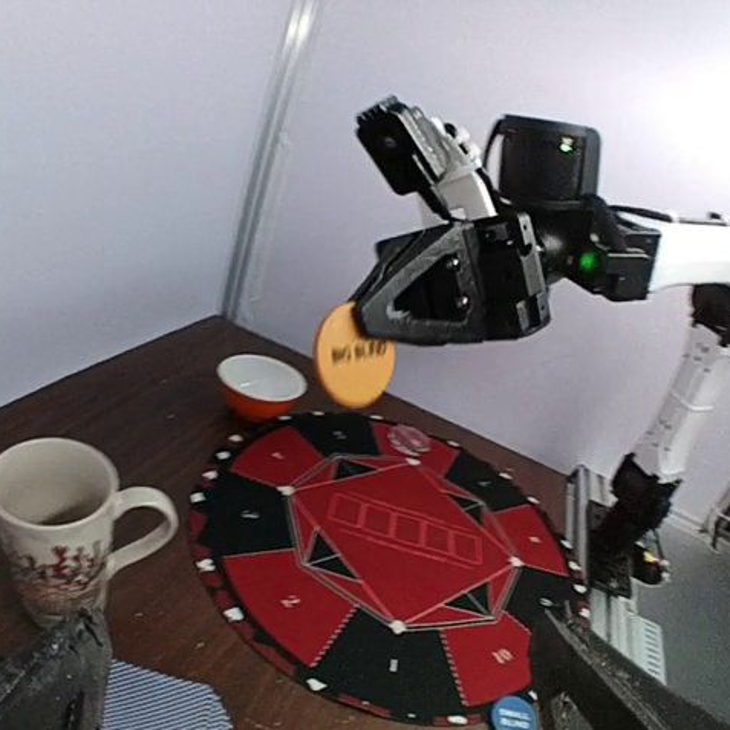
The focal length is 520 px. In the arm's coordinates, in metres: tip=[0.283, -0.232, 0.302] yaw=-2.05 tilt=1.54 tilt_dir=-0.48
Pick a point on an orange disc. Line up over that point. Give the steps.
Orange disc: at (355, 366)
Where the gripper would land: below the image
Error right in the image ≈ 0.018 m
Error up in the image ≈ 0.163 m
Image right, in the arm's axes = (cos(yaw), sin(yaw)) = (cos(-2.05), sin(-2.05)) = (-0.461, -0.887)
Image up, in the arm's axes = (-sin(yaw), cos(yaw)) = (0.887, -0.461)
Move = error right × image right + error up × image up = 0.018 × (-0.461, -0.887) + 0.163 × (0.887, -0.461) = (0.136, -0.091) m
Target = tip + move = (0.283, -0.232) + (0.136, -0.091) = (0.419, -0.323) m
Length of the move = √(0.136² + (-0.091)²) = 0.164 m
Lined up to begin with (within 0.02 m)? 0.164 ≥ 0.02, so no
